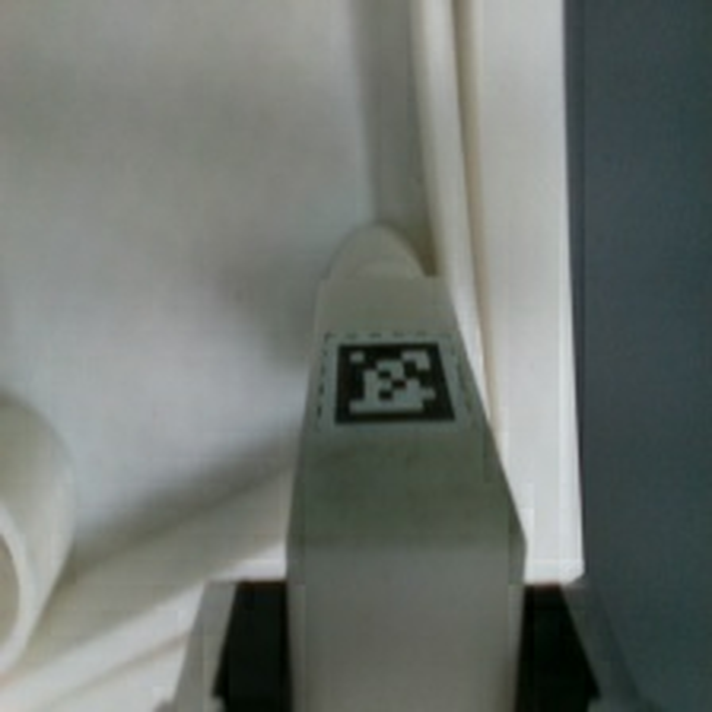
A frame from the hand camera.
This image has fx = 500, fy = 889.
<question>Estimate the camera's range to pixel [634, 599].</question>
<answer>7.0 inches.</answer>
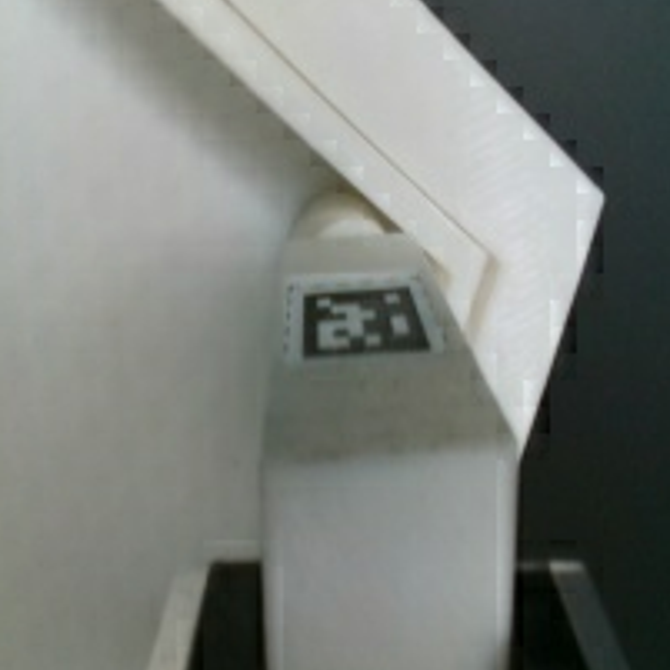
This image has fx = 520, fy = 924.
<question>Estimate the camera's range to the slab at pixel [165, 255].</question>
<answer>5.7 inches.</answer>
